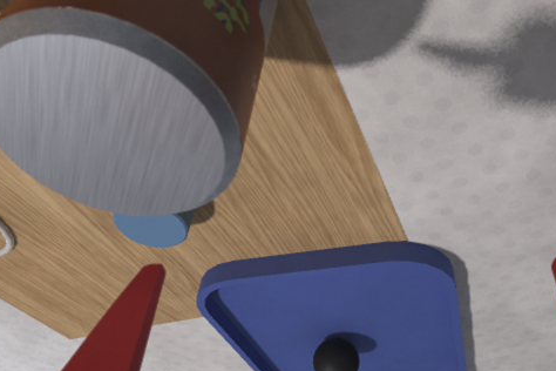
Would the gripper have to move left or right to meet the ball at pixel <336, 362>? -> left
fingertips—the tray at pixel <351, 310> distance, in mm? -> 297
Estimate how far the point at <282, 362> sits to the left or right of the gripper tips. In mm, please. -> 68 left
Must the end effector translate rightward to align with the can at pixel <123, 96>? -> no
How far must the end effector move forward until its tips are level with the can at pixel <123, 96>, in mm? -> 28
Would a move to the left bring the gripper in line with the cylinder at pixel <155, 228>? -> yes
